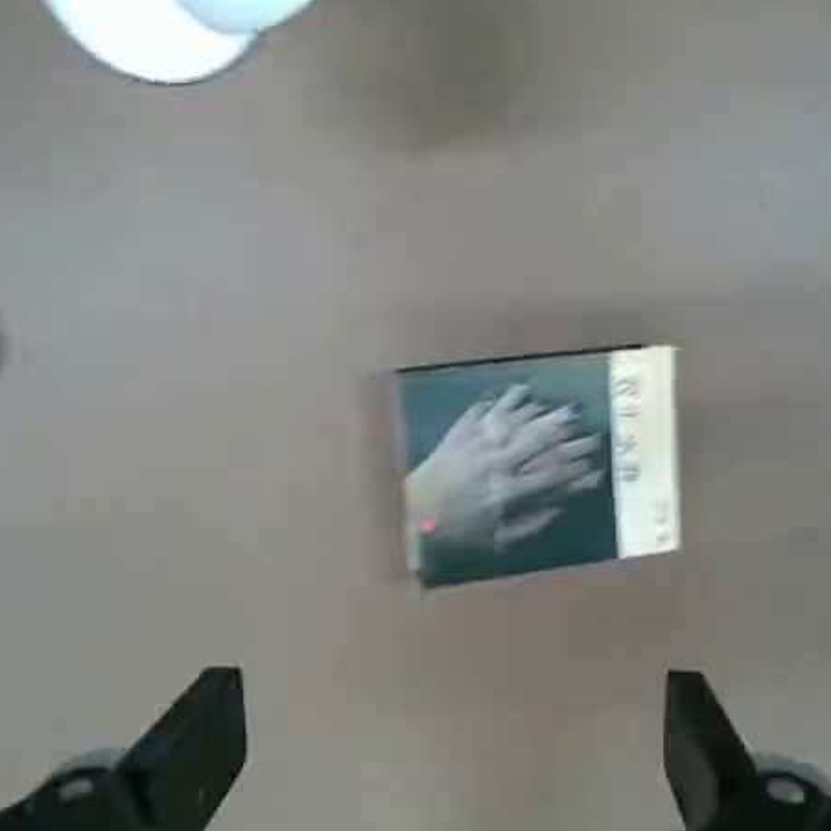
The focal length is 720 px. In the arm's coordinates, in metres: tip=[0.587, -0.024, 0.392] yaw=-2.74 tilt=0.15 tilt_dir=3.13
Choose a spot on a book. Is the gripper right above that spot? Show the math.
Book: at (540, 457)
Where the gripper would land: (422, 425)
Offset right in the picture: about 0.088 m
Offset up in the picture: about -0.028 m
Picture right, in the arm's axes = (cos(yaw), sin(yaw)) = (cos(-2.74), sin(-2.74)) = (-0.920, -0.391)
Picture up, in the arm's axes = (-sin(yaw), cos(yaw)) = (0.391, -0.920)
Move = offset right * picture right + offset up * picture up = 0.088 * (-0.920, -0.391) + (-0.028) * (0.391, -0.920) = (-0.092, -0.009) m
Target = tip + move = (0.587, -0.024) + (-0.092, -0.009) = (0.495, -0.033) m
Distance to move = sqrt((-0.092)^2 + (-0.009)^2) = 0.092 m
Lined up (within 0.02 m)? 0.092 >= 0.02, so no
